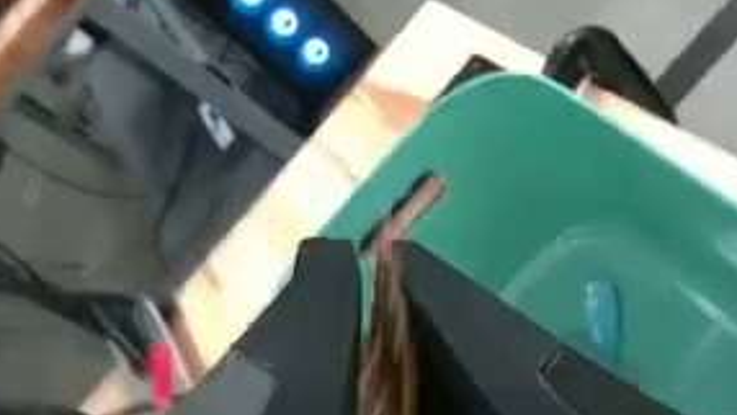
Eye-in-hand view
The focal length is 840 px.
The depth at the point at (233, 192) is 180.6 cm.
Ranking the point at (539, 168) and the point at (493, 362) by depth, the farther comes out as the point at (539, 168).
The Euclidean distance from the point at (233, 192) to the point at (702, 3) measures 100.0 cm.
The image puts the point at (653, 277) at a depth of 43.2 cm.
